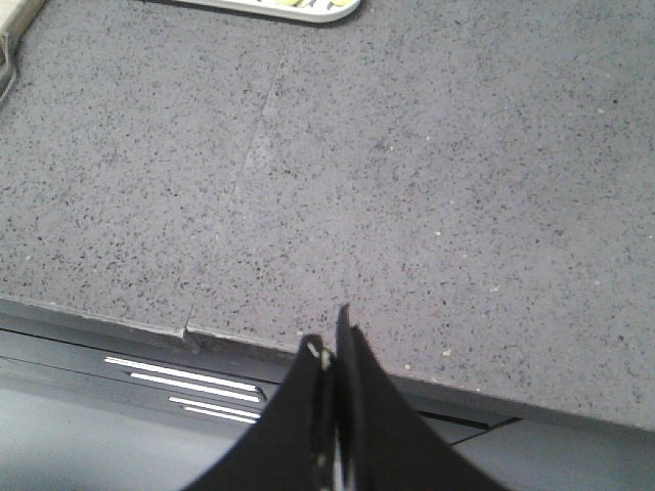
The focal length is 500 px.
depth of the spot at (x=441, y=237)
30 cm.
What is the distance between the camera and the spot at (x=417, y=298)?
28 cm.
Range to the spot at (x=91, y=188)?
32 cm.
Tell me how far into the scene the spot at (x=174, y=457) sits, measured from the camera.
107 cm.
